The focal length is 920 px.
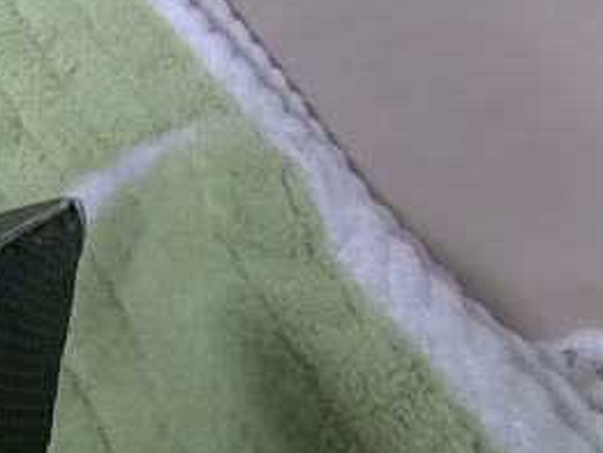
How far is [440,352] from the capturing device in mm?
148

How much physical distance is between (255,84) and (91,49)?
3.9 centimetres

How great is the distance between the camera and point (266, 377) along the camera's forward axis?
0.145 metres

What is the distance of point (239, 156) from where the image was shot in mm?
169

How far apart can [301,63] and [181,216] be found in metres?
0.065

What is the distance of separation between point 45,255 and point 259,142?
8.6cm

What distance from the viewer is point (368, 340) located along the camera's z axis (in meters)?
0.148

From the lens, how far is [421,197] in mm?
189

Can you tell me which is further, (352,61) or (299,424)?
(352,61)

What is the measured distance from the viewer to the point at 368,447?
142mm

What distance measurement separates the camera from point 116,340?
15.2 cm

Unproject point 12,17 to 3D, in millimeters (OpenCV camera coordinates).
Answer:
(-67, -49, 210)

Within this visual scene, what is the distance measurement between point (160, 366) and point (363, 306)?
0.034 metres

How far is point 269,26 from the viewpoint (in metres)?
0.221

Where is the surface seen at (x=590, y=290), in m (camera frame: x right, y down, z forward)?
(0.055, 0.012, 0.176)

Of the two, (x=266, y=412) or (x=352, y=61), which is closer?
(x=266, y=412)

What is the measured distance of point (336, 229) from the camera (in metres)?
0.160

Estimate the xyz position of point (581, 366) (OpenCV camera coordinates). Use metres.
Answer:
(0.049, 0.024, 0.161)

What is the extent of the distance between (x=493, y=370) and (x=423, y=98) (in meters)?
0.080
